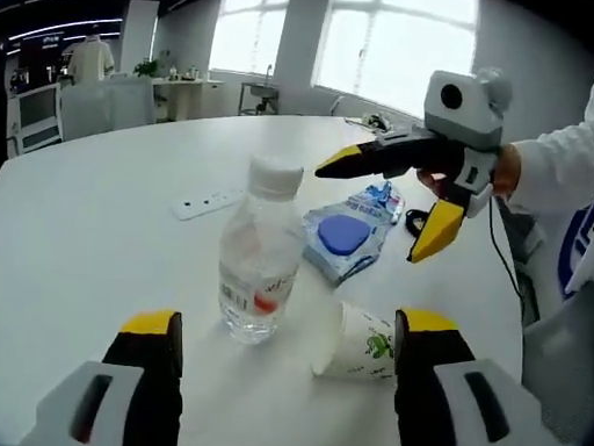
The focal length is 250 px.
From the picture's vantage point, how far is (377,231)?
41.7 centimetres

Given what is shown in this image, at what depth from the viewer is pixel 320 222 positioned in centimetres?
39.8

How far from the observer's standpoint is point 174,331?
9.2 cm

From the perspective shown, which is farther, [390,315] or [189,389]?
[390,315]

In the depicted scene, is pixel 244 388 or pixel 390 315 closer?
pixel 244 388

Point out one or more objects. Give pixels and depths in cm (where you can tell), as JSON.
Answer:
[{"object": "white table", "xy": [84, 256], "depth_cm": 23.0}, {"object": "dark cable", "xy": [412, 221]}, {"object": "blue-and-white packet", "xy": [346, 235], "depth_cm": 38.4}, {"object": "white power strip", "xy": [207, 204], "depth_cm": 39.3}, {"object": "clear water bottle", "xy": [256, 256]}, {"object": "paper cup", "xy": [357, 346], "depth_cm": 17.9}]

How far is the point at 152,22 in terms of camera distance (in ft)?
10.780

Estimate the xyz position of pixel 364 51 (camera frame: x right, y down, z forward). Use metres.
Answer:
(0.763, -1.847, 2.121)

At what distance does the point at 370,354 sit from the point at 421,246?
10.7cm

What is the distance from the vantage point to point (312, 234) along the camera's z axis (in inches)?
14.79

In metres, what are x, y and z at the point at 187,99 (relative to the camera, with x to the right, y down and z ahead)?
(-1.593, -1.780, 2.976)

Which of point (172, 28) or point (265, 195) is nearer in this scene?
point (265, 195)

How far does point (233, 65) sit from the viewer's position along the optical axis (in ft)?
10.882

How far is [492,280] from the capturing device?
14.65 inches

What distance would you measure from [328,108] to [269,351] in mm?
2808

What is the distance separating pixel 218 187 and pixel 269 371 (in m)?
0.348

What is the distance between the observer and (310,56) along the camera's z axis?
245.7cm

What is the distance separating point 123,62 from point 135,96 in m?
4.758
